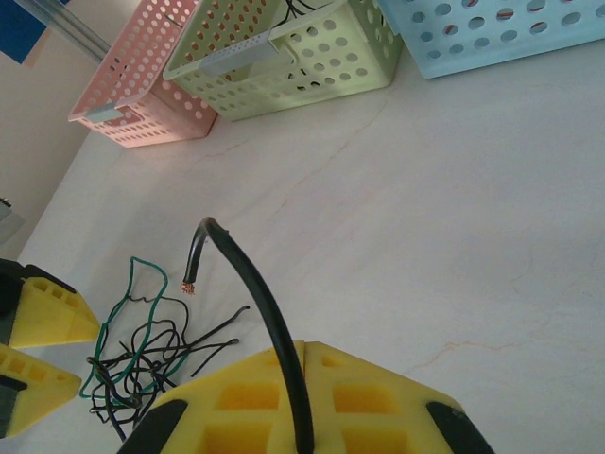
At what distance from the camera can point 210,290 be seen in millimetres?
302

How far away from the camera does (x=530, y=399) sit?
15.5cm

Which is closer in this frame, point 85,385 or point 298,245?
point 298,245

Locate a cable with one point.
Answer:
(257, 289)

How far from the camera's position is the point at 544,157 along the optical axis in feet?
0.645

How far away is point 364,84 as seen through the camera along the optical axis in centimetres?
28.9

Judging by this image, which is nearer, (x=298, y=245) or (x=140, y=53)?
(x=298, y=245)

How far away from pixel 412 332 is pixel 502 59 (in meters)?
0.179

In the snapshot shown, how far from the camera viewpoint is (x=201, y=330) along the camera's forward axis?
0.943 ft

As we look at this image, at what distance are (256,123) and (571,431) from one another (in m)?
0.331

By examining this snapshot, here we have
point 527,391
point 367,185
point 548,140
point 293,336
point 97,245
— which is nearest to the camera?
point 527,391

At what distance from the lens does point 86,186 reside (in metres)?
0.573

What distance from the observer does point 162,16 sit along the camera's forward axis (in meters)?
0.568

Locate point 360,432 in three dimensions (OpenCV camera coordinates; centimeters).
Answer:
(0.9, 3.3, 5.8)

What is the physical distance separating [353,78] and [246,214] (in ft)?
0.458

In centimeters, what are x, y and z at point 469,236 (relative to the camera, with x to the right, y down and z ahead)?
(9.2, 0.5, 20.1)

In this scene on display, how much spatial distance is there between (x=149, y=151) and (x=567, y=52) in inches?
17.86

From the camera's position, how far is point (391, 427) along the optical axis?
5.8 centimetres
